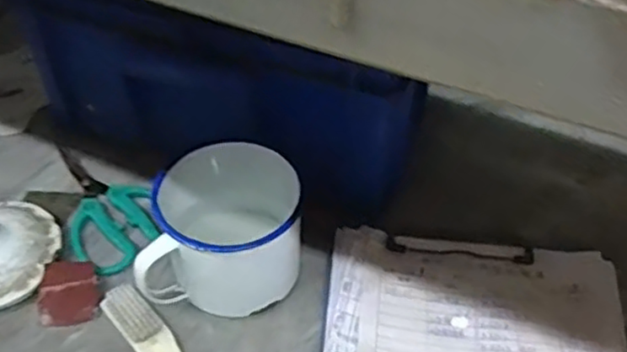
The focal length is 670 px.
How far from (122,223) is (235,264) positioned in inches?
4.95

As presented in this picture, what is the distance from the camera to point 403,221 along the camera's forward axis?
1.843 feet

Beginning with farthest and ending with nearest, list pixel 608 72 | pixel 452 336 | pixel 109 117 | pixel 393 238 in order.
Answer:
pixel 109 117 → pixel 393 238 → pixel 452 336 → pixel 608 72

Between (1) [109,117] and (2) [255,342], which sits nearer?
(2) [255,342]

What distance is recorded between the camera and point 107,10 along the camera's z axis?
521 mm

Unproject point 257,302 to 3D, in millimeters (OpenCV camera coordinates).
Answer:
(-43, 97, 511)

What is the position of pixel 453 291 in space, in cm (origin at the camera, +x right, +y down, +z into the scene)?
(10.9, 9.0, 51.8)

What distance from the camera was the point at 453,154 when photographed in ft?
2.04

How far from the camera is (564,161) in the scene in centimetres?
63.5

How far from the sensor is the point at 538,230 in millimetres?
569

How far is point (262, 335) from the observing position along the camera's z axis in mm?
502

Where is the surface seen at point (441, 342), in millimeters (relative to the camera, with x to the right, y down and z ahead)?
(93, 122, 487)

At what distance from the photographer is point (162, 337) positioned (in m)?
0.49

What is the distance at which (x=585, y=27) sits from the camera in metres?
0.12

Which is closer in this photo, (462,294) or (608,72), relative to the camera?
(608,72)

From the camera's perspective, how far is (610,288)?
0.52 metres

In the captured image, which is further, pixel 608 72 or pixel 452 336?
pixel 452 336

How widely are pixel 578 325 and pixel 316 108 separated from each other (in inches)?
9.94

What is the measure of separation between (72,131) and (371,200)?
0.31 meters

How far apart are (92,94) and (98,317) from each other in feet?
0.69

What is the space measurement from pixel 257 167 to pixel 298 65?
0.10m

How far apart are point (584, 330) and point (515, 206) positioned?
132 millimetres

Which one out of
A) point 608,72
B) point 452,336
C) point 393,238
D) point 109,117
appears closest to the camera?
point 608,72
